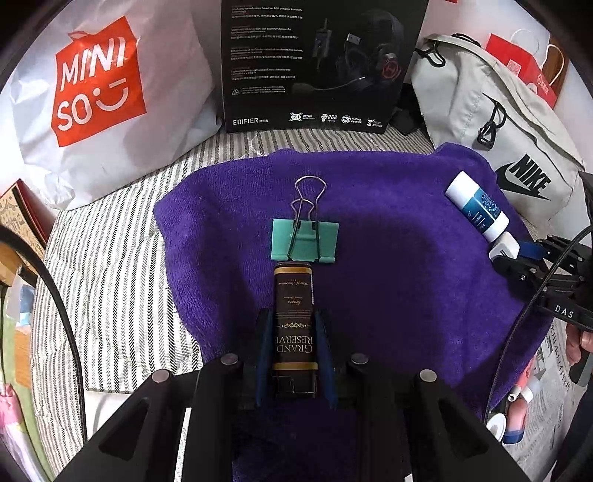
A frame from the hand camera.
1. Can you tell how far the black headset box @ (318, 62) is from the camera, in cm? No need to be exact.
Around 17 cm.
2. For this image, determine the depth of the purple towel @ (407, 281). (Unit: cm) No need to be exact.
Around 15 cm.
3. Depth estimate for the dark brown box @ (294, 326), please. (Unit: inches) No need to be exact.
Around 5 in.
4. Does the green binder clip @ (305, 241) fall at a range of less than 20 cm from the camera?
Yep.
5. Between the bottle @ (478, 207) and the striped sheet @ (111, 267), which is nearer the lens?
The striped sheet.
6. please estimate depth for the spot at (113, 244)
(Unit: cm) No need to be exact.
Around 15 cm.
